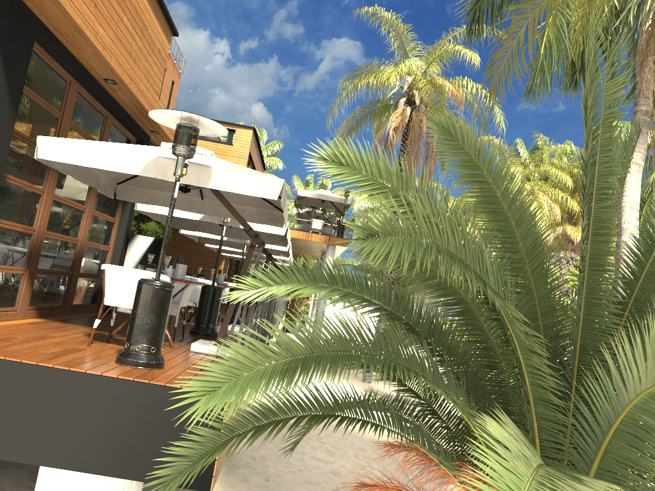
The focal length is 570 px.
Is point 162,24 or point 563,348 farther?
point 162,24

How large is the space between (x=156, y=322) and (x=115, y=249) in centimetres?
480

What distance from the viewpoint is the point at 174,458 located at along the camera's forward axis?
357 centimetres

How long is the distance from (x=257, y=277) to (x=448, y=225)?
6.66 ft

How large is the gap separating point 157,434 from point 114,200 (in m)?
5.48

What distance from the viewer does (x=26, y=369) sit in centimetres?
414

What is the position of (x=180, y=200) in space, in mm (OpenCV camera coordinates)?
(-2017, -471, 7791)

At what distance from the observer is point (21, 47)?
520 centimetres

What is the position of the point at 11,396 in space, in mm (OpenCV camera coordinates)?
(-2294, 1171, 4112)

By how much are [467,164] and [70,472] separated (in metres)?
3.91

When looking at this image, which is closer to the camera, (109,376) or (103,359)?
(109,376)

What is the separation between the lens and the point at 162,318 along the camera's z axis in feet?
15.6

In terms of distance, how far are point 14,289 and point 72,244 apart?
1414 millimetres

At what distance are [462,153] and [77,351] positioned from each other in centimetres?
373

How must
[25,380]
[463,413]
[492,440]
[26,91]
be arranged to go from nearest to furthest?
[492,440], [463,413], [25,380], [26,91]

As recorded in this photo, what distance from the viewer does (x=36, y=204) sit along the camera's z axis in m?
6.33

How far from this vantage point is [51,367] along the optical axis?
163 inches

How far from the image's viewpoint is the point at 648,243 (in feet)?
12.3

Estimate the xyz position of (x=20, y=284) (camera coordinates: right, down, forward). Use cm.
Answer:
(-340, 55, 627)

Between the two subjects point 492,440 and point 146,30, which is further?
point 146,30

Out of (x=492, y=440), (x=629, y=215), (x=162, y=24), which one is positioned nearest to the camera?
(x=492, y=440)

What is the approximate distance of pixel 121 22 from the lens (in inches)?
292

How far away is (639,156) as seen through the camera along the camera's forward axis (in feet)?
34.7
